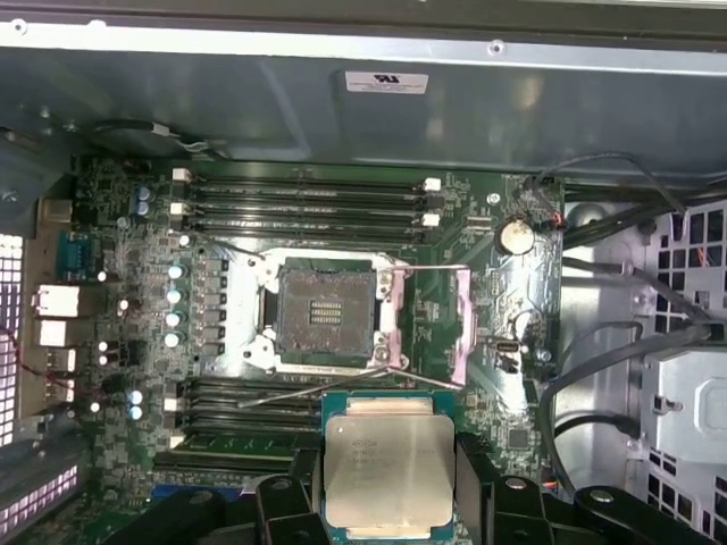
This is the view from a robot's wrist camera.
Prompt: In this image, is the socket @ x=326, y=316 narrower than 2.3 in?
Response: Nope.

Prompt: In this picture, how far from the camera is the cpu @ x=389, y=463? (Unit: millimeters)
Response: Close to 144 mm.

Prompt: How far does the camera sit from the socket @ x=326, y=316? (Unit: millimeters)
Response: Estimated at 276 mm.

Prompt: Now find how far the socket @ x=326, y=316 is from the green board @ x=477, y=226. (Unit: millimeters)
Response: Close to 109 mm.

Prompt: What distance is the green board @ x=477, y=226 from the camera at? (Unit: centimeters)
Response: Its depth is about 28.0 cm.

